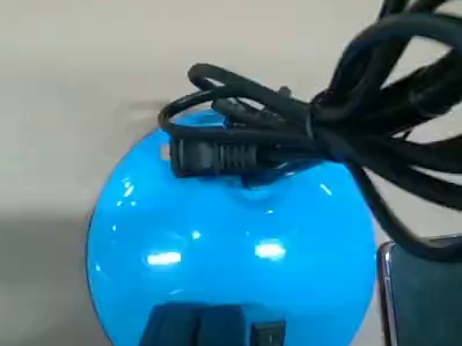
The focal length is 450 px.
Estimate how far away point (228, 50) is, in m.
0.23
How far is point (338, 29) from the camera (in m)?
0.24
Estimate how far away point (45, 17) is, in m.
0.20
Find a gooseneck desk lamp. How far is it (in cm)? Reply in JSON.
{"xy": [239, 205], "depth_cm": 20.5}
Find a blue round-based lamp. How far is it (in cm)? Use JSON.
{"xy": [283, 250], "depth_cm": 21.4}
